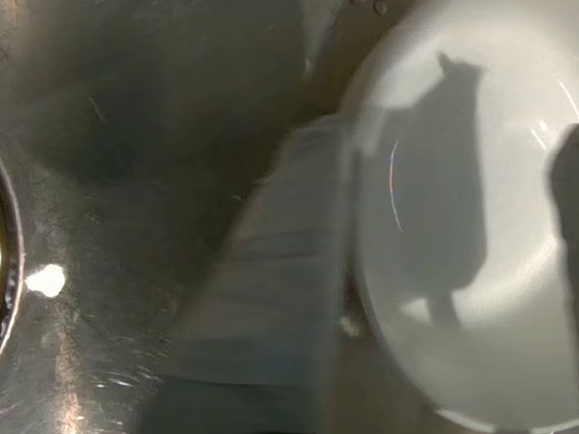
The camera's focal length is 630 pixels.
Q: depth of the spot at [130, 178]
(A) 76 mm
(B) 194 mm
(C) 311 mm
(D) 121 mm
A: B
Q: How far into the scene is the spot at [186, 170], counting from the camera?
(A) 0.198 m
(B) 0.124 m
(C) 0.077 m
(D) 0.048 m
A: A
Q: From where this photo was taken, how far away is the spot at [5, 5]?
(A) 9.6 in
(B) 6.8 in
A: B
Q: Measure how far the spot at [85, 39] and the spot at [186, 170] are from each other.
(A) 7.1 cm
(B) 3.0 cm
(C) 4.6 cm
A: C
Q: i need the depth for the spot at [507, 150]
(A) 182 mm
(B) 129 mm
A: A
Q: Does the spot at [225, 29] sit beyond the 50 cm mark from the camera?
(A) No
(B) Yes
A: A
